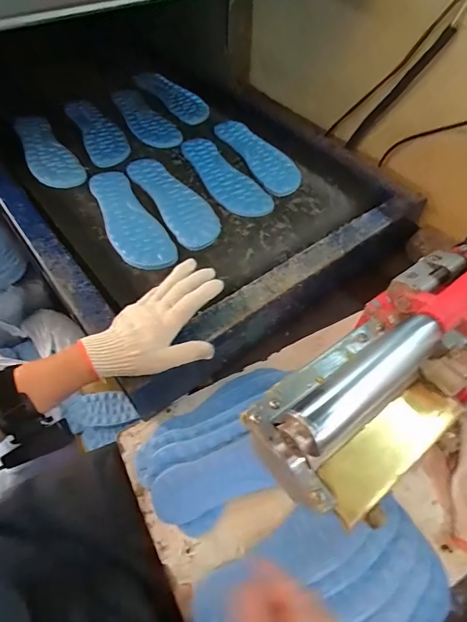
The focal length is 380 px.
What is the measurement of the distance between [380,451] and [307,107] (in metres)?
1.07

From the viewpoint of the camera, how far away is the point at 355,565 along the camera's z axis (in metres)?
0.41

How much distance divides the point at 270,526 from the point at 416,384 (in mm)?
244

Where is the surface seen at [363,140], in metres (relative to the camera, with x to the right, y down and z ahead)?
(0.251, -0.331, 0.741)

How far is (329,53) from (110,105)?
0.54 m

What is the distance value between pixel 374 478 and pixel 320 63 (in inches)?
39.49

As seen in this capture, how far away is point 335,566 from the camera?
16.25 inches

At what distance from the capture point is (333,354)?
1.238ft

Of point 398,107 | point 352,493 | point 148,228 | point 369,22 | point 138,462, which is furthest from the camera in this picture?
point 369,22

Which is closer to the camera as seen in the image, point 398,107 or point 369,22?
point 398,107

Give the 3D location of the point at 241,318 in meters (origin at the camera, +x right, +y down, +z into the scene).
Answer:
(0.011, 0.010, 0.510)

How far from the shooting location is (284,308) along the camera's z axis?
1.876 feet

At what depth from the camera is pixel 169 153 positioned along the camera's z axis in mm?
742

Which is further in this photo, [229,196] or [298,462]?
[229,196]

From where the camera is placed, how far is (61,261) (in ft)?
1.81

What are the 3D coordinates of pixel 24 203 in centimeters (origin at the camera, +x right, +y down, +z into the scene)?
(-33.9, -17.5, 62.2)

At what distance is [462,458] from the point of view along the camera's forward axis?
0.48 m

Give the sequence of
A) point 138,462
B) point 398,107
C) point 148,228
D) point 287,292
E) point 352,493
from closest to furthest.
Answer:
point 352,493
point 138,462
point 287,292
point 148,228
point 398,107

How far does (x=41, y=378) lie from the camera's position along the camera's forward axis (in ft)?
1.33

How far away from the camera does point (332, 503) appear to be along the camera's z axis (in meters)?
0.29

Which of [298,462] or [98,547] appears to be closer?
[298,462]

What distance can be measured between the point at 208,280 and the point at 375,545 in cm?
35.0

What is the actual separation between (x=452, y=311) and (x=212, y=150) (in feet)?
1.74
